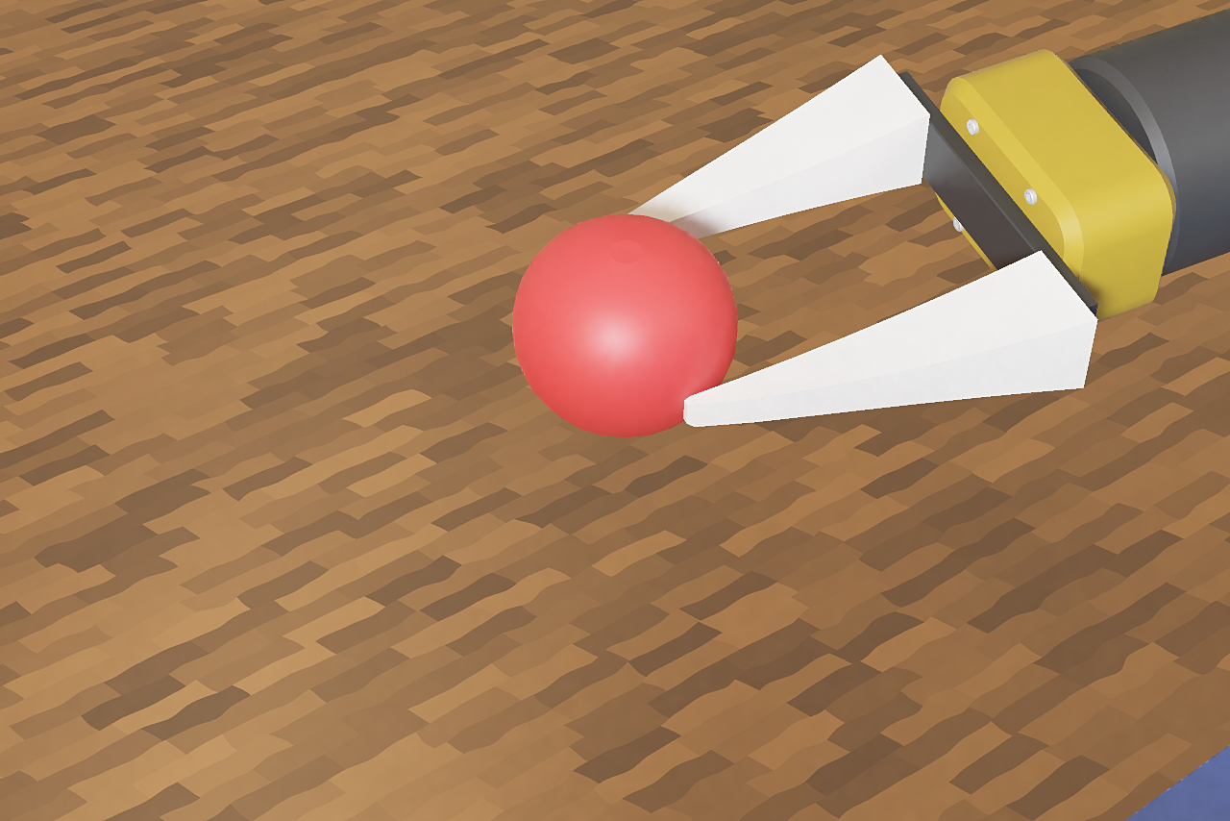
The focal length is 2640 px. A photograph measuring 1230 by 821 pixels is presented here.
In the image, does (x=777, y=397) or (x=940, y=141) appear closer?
(x=777, y=397)

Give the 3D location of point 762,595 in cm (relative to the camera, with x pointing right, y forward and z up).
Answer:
(11.9, 212.1, -14.9)

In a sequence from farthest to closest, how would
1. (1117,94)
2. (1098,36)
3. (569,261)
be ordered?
(1098,36) > (1117,94) > (569,261)

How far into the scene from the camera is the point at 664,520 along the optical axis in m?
2.228

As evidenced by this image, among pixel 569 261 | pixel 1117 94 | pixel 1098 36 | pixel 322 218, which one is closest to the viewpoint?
pixel 569 261

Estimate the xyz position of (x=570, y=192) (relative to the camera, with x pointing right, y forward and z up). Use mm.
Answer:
(-48, 2834, 234)

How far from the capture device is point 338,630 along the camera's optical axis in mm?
2092

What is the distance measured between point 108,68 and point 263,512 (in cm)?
111.0

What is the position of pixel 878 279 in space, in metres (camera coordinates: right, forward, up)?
(0.263, 2.627, 0.131)

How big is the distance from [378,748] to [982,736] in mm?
447

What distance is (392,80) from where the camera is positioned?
3.138 m

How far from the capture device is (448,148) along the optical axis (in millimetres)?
2950

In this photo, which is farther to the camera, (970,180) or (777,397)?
(970,180)

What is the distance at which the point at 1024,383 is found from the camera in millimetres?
780

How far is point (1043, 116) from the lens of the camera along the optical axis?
31.69 inches

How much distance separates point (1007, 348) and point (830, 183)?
93 mm

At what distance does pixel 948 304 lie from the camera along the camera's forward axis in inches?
30.58

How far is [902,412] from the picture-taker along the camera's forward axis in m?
2.383

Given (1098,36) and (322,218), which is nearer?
(322,218)

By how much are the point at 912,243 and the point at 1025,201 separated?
1913 millimetres

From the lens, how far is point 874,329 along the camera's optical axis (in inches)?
30.44

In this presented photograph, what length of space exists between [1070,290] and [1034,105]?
68 millimetres

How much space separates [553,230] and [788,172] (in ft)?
6.368
